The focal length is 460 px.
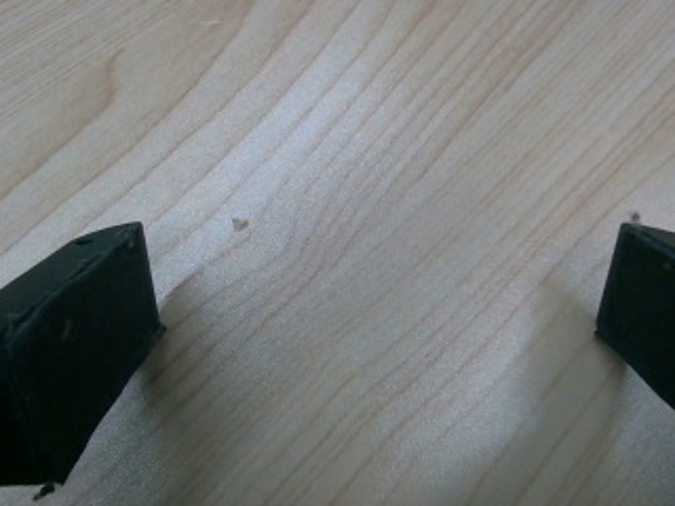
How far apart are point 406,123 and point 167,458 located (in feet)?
0.30

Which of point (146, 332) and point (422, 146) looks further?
point (422, 146)

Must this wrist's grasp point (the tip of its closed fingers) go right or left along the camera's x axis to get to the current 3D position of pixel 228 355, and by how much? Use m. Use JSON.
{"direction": "left", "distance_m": 0.034}

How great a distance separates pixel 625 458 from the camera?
0.286ft

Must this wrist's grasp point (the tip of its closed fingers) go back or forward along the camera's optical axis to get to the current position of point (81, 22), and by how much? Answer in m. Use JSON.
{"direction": "forward", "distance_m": 0.019}

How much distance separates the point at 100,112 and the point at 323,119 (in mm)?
58

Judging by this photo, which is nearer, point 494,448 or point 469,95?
point 494,448

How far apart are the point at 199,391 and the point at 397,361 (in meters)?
0.04

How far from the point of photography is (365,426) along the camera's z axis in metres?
0.09

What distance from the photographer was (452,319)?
0.320 feet

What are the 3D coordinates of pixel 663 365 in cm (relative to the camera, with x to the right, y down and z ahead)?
(5.3, 1.8, 7.3)

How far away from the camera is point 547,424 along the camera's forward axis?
90 millimetres

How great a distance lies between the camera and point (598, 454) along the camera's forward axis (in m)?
0.09

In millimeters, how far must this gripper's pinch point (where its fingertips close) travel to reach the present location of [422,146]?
30

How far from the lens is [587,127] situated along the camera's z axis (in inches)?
4.56

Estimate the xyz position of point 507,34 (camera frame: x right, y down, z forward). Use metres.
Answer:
(0.048, -0.062, 0.128)

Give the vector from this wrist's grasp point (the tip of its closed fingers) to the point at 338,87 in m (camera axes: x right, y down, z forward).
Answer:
(-0.011, -0.046, 0.010)

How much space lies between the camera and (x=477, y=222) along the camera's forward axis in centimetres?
10.6

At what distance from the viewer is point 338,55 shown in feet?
0.41

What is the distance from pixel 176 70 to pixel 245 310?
71mm

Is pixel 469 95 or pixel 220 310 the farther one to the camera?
pixel 469 95

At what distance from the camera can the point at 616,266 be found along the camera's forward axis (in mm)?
81

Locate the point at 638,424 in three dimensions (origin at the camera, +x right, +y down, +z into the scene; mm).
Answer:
(60, 34, 89)
